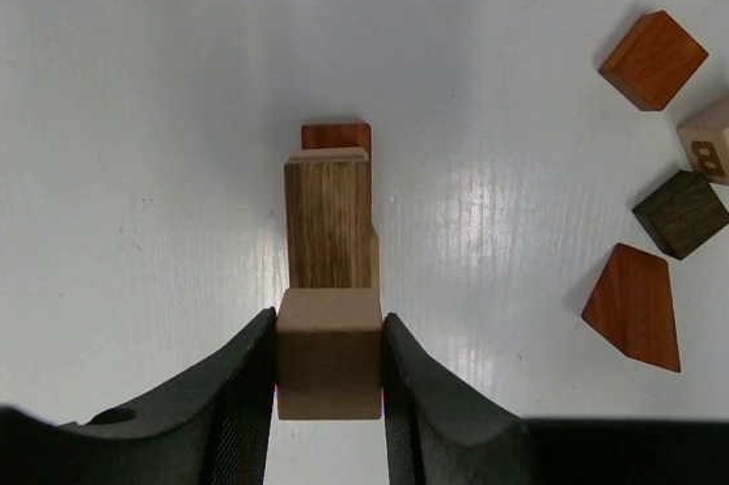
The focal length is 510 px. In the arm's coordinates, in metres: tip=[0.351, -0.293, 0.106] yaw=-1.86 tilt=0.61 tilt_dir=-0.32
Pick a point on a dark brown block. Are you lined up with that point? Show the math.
Dark brown block: at (682, 216)
Where the gripper would land, going straight down: (329, 320)
Offset right in the picture: about 0.159 m
Offset up in the picture: about 0.015 m
Picture right, in the arm's axes = (cos(yaw), sin(yaw)) = (cos(-1.86), sin(-1.86)) = (-0.285, -0.958)
Picture up, in the arm's axes = (-sin(yaw), cos(yaw)) = (0.958, -0.285)
Move = offset right * picture right + offset up * picture up = 0.159 * (-0.285, -0.958) + 0.015 * (0.958, -0.285) = (-0.031, -0.157) m
Goal = tip + move = (0.351, -0.293) + (-0.031, -0.157) = (0.320, -0.450) m
Distance to move = sqrt((-0.031)^2 + (-0.157)^2) = 0.160 m
Lined up (within 0.02 m)? 0.160 >= 0.02, so no
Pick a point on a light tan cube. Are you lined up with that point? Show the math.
Light tan cube: at (725, 139)
Where the gripper would land, going straight down: (329, 320)
Offset right in the picture: about 0.160 m
Offset up in the picture: about 0.050 m
Picture right, in the arm's axes = (cos(yaw), sin(yaw)) = (cos(-1.86), sin(-1.86)) = (-0.285, -0.958)
Picture up, in the arm's axes = (-sin(yaw), cos(yaw)) = (0.958, -0.285)
Move = offset right * picture right + offset up * picture up = 0.160 * (-0.285, -0.958) + 0.050 * (0.958, -0.285) = (0.002, -0.168) m
Goal = tip + move = (0.351, -0.293) + (0.002, -0.168) = (0.353, -0.461) m
Distance to move = sqrt(0.002^2 + (-0.168)^2) = 0.168 m
Lined up (within 0.02 m)? 0.168 >= 0.02, so no
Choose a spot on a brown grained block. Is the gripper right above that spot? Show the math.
Brown grained block: at (658, 56)
Where the gripper would land, going straight down: (329, 320)
Offset right in the picture: about 0.135 m
Offset up in the picture: about 0.083 m
Picture right, in the arm's axes = (cos(yaw), sin(yaw)) = (cos(-1.86), sin(-1.86)) = (-0.285, -0.958)
Picture up, in the arm's axes = (-sin(yaw), cos(yaw)) = (0.958, -0.285)
Move = offset right * picture right + offset up * picture up = 0.135 * (-0.285, -0.958) + 0.083 * (0.958, -0.285) = (0.041, -0.153) m
Goal = tip + move = (0.351, -0.293) + (0.041, -0.153) = (0.392, -0.446) m
Distance to move = sqrt(0.041^2 + (-0.153)^2) = 0.158 m
Lined up (within 0.02 m)? 0.158 >= 0.02, so no
